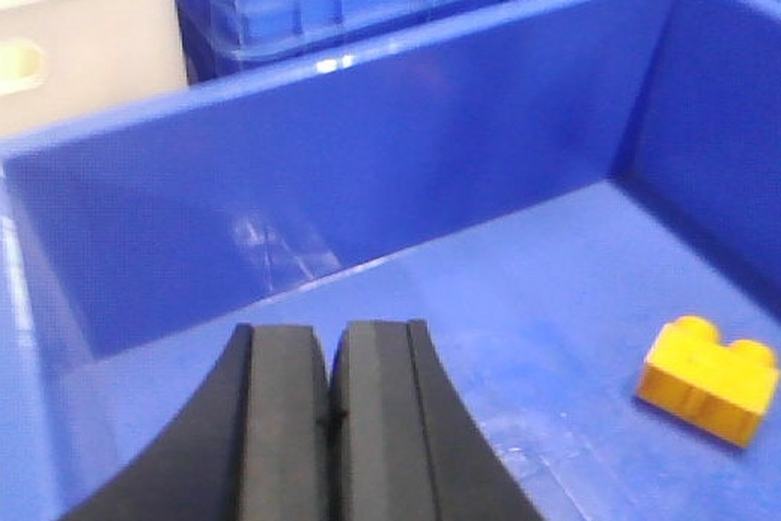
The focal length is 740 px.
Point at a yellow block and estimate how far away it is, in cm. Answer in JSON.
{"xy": [715, 384], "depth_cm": 40.1}
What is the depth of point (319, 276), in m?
0.517
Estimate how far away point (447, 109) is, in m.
0.478
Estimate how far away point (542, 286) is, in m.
0.504
